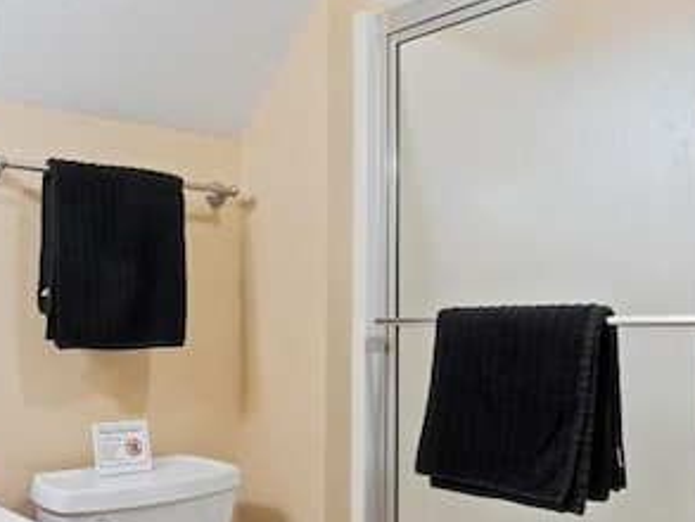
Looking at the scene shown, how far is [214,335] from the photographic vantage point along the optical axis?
2032mm

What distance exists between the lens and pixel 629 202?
2128 millimetres

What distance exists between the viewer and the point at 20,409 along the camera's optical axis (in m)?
1.63

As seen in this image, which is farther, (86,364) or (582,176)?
(582,176)

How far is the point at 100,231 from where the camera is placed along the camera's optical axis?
5.52ft

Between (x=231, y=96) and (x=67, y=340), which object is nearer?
(x=67, y=340)

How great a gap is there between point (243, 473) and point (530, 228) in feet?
3.21

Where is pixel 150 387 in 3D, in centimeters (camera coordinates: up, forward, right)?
(-31, 189, -49)

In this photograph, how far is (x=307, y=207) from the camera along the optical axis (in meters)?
1.98

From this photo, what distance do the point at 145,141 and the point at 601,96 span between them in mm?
1140

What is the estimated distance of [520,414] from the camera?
1.60 metres

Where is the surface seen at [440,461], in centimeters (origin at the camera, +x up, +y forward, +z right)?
(-42, 167, 19)

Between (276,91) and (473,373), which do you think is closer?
(473,373)

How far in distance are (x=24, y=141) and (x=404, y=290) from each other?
970 mm

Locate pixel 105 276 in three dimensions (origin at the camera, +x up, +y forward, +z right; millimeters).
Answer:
(-32, 1681, -536)

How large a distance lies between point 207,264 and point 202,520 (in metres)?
0.67

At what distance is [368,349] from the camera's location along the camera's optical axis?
196cm

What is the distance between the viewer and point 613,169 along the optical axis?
2.14m

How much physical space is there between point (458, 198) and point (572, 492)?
0.84 metres

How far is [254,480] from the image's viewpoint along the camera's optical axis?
2.03 metres

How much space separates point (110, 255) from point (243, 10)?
0.65 meters
